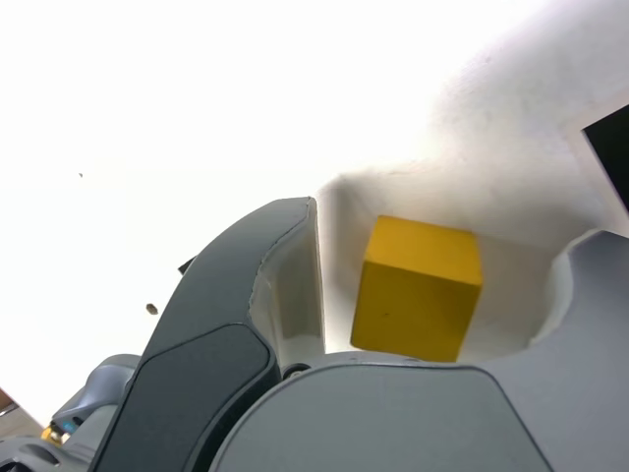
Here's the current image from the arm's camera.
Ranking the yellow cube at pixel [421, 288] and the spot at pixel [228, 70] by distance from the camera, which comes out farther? The spot at pixel [228, 70] lies farther out.
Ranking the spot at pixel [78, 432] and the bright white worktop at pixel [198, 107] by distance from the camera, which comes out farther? The spot at pixel [78, 432] lies farther out.
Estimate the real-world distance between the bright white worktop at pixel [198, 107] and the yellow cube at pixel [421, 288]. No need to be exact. It comes to 12 centimetres.
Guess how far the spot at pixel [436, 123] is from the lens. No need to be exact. It's about 14 centimetres away.
